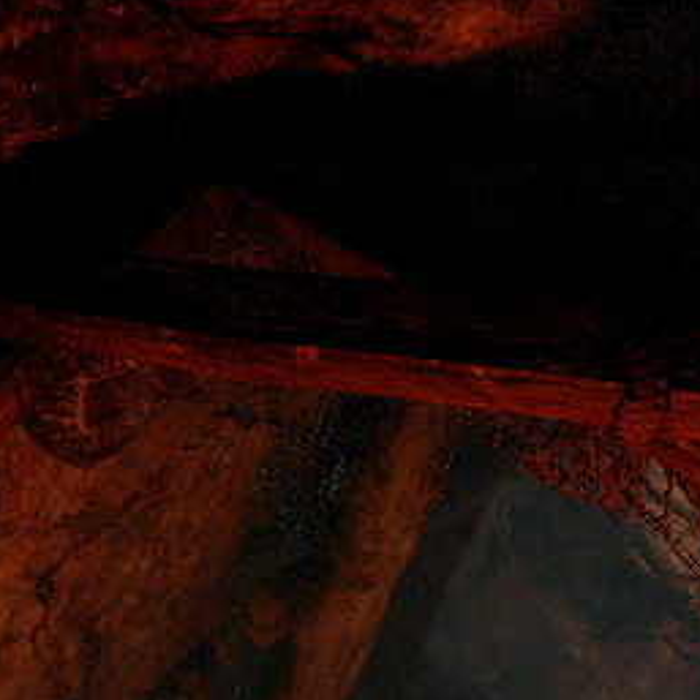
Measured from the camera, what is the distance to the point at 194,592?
4.42m

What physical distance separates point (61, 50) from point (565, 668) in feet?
26.7

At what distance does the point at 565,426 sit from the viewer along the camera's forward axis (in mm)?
2001

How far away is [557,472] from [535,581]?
8265 millimetres

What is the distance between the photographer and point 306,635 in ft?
13.0

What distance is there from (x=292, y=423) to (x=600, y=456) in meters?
2.32

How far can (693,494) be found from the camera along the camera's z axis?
1.82 metres

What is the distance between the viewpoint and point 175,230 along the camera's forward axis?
84.8 inches

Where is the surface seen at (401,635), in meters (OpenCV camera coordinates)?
(0.40, 2.21, 6.97)

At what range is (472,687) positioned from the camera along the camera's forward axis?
7175mm

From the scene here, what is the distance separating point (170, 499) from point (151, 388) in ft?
3.42

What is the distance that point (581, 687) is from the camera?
8434 mm

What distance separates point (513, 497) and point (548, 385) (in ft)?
25.7

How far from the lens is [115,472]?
3.33 meters

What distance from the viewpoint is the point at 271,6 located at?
176cm

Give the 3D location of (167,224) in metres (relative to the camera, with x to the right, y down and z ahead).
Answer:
(-0.45, -0.31, 2.12)

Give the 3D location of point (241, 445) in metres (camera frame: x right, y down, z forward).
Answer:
(-0.48, 0.41, 3.87)

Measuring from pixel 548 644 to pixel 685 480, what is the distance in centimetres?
754
